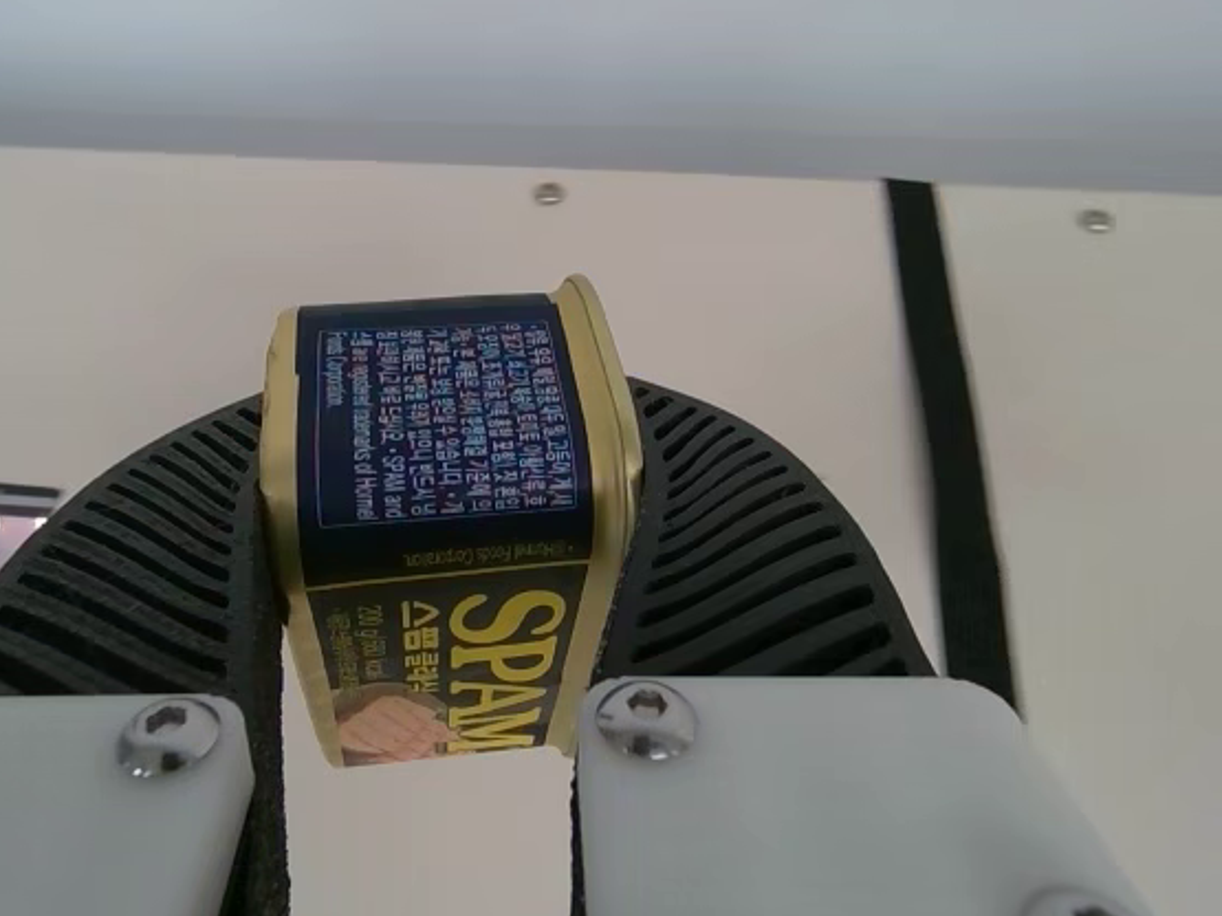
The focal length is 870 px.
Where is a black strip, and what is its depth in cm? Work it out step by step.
Location: (952, 452)
Edge pixels: (926, 450), (980, 443)
Apparent size = sqrt((980 - 926)^2 + (450 - 443)^2) = 54 px
Physical size ≈ 2.3 cm
Distance from the camera = focal length * physical size / apparent size = 870 * 2.3 / 54 = 37.1 cm
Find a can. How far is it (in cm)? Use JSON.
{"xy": [452, 430], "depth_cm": 10.8}
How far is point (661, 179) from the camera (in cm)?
43.8
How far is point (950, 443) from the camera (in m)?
0.351
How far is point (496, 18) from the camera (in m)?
0.430
